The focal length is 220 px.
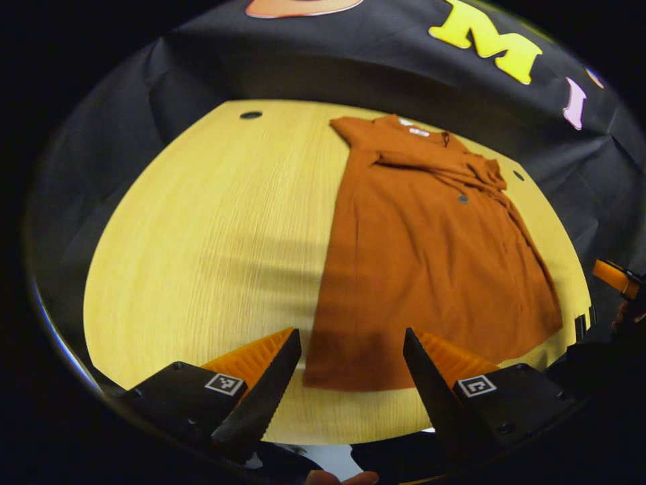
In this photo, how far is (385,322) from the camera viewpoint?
0.180 m

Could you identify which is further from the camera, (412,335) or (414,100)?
(414,100)

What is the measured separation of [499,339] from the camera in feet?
0.528

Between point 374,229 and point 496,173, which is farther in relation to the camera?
point 496,173

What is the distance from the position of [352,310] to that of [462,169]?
0.364 meters

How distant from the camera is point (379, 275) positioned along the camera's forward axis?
20.8cm

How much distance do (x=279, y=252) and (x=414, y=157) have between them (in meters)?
0.280

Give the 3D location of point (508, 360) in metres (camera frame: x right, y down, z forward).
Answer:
(0.222, 0.171, 0.151)

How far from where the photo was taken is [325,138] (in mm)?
364

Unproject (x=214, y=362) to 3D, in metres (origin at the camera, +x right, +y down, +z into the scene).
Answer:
(-0.063, 0.072, 0.090)

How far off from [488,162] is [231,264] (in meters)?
0.562

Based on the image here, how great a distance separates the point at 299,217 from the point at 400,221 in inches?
4.81

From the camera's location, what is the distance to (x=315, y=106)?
467 millimetres

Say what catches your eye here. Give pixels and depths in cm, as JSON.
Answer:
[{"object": "table", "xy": [212, 222], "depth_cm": 23.3}, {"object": "shirt", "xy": [427, 263], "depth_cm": 21.8}]

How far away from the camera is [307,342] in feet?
0.568

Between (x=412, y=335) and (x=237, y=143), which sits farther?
(x=237, y=143)

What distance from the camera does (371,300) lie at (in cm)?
19.4

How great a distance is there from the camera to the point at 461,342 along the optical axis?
0.165 m
